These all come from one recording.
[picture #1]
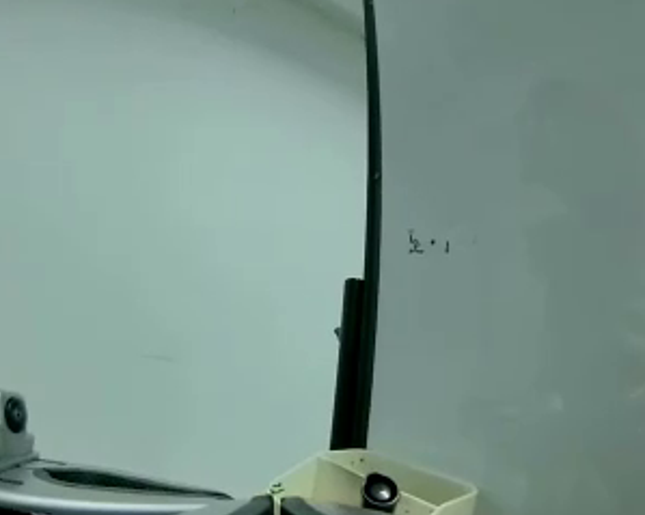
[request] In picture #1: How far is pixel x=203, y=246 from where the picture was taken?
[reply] 1216mm.
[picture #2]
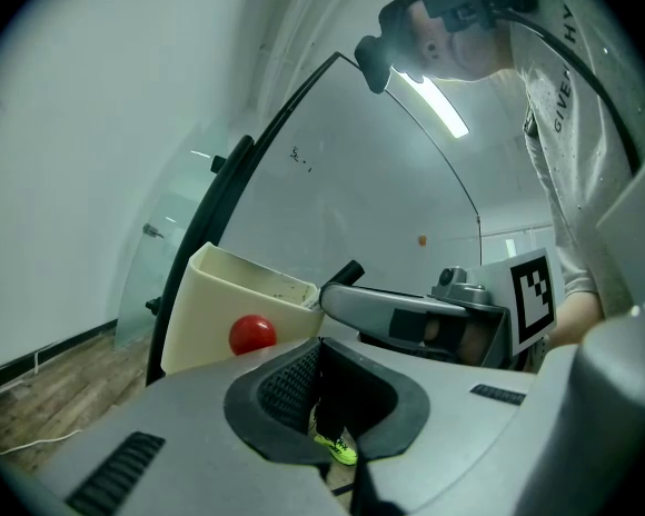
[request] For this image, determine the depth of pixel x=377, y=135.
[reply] 396mm.
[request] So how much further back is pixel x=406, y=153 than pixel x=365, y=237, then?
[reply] 133mm.
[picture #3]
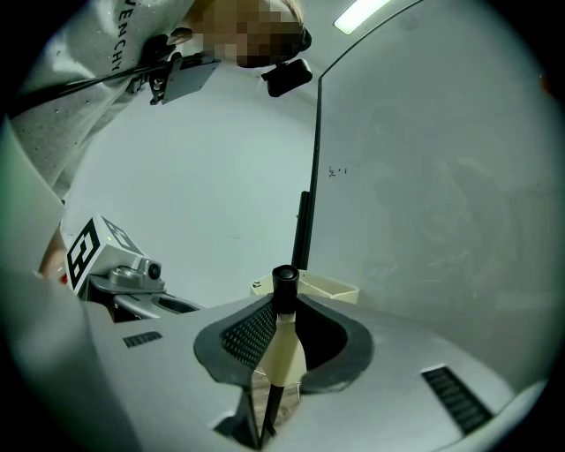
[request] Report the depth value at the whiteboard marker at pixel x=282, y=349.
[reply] 114mm.
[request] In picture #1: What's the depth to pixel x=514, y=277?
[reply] 236mm.
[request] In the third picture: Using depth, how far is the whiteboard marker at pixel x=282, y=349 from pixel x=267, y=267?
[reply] 1125mm.
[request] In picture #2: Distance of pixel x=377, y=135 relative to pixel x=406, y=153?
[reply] 140mm.
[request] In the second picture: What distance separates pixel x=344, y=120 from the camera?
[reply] 339mm.
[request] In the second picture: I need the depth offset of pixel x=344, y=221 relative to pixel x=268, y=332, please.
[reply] 203mm.
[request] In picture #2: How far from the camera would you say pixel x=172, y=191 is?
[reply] 1244mm.
